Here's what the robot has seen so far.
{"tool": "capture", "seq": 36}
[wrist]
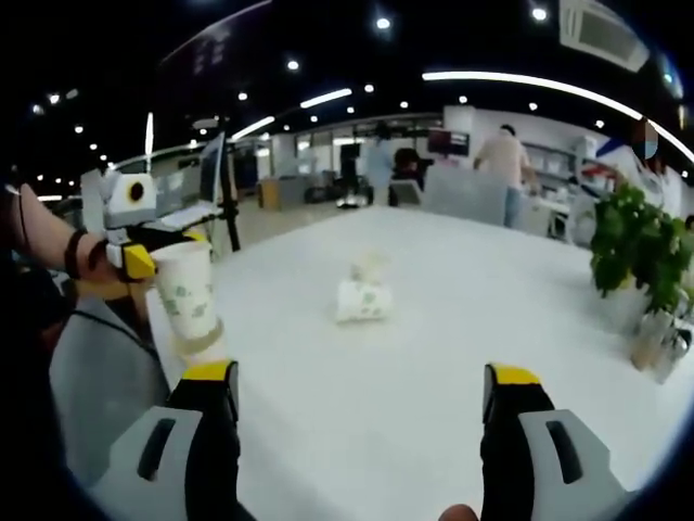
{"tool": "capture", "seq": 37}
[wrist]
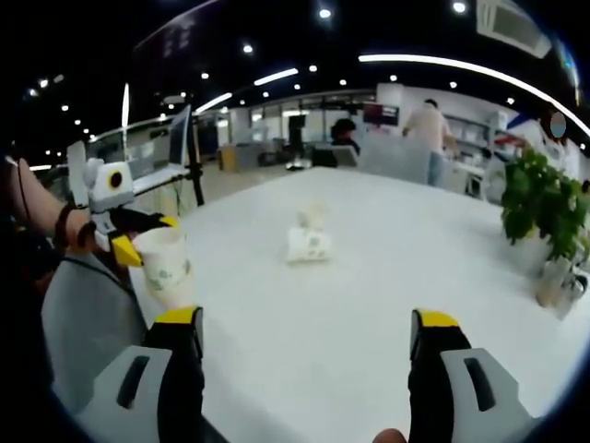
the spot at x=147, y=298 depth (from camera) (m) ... 0.26
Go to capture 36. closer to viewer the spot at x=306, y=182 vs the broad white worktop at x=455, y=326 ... broad white worktop at x=455, y=326
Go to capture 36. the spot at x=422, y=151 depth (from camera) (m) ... 4.96
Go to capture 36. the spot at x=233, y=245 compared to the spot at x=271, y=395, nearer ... spot at x=271, y=395
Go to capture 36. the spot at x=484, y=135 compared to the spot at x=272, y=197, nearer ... spot at x=484, y=135
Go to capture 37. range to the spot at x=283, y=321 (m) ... 0.25
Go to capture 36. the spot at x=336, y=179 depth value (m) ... 5.40
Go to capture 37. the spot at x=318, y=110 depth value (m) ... 5.05
